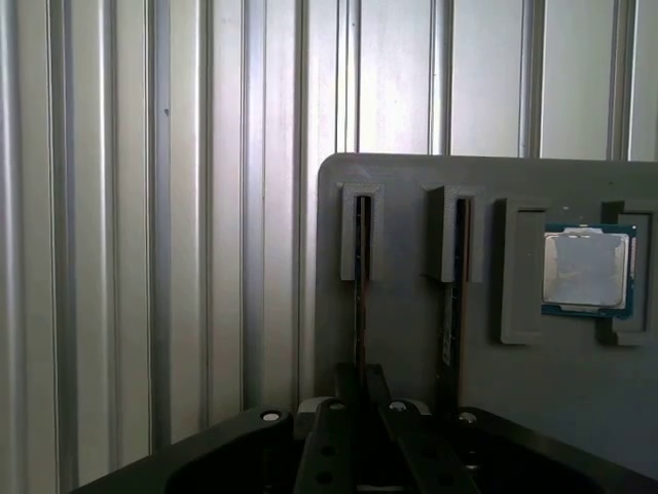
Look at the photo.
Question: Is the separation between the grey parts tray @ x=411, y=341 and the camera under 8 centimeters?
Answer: no

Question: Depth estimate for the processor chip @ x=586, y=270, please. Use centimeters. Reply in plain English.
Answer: It's 16.0 centimeters away.

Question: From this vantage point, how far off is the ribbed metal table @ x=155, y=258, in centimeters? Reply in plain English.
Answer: Around 17.1 centimeters.

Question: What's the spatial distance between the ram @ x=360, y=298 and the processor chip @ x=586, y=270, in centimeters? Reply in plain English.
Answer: Somewhere around 9.1 centimeters.

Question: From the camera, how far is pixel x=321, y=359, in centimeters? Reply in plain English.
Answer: It's about 17.1 centimeters away.

